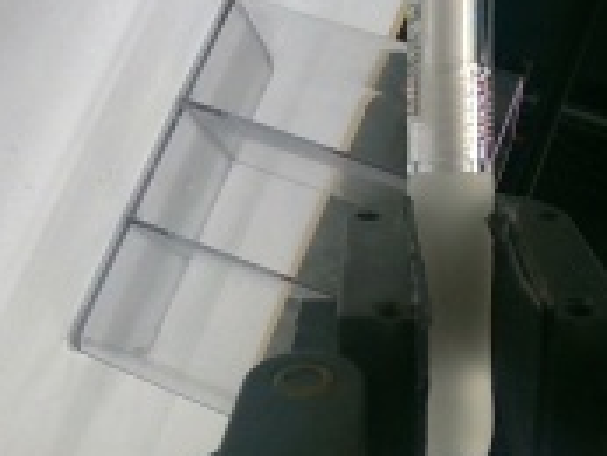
Depth reading at the spot at <12, 29>? Report lengths in cm. Number only. Answer: 17.2
Depth reading at the spot at <303, 226>? Report lengths in cm. Number only. Answer: 23.1
Depth reading at the spot at <177, 54>? Report lengths in cm. Number only. Answer: 24.1
